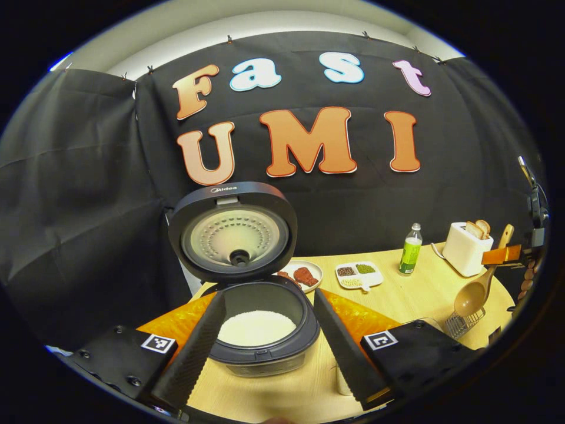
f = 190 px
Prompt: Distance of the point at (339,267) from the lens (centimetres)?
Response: 65 centimetres

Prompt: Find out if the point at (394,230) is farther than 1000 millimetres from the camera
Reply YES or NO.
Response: NO

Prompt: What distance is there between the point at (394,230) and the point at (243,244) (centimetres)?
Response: 65 centimetres

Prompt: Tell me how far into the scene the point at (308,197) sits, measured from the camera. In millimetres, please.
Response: 734 millimetres

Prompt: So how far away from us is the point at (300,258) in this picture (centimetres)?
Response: 79 centimetres

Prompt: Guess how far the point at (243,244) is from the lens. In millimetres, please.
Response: 351 millimetres

